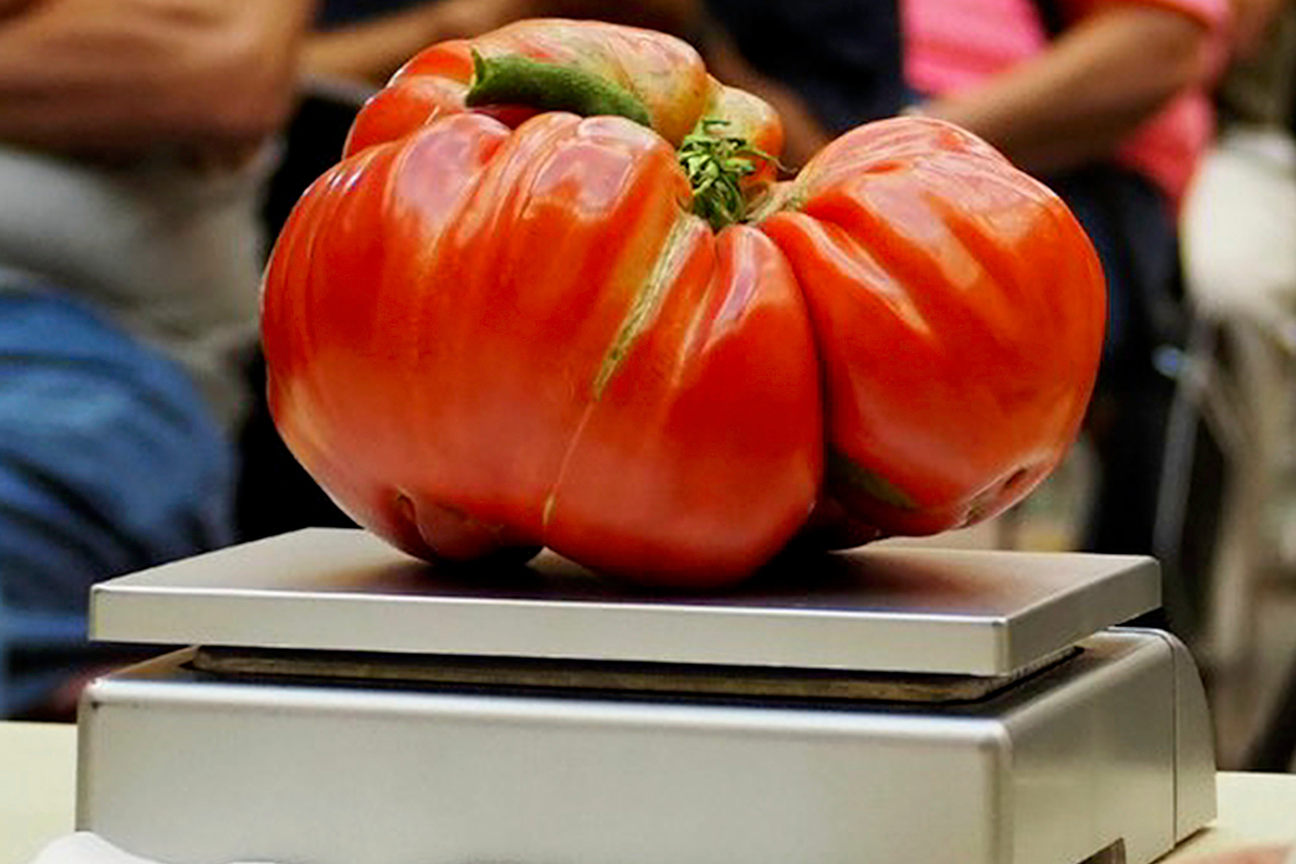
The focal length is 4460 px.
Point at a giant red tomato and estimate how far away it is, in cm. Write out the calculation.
Location: (665, 319)
Endpoints: (270, 287), (1099, 345)
Apparent size = √((1099 − 270)² + (345 − 287)²) = 831 px
Physical size ≈ 19.5 cm
Depth = focal length × physical size / apparent size = 4460 × 19.5 / 831 = 104.7 cm
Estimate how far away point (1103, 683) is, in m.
1.090
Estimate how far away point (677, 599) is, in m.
1.052
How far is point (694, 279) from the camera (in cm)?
103.3
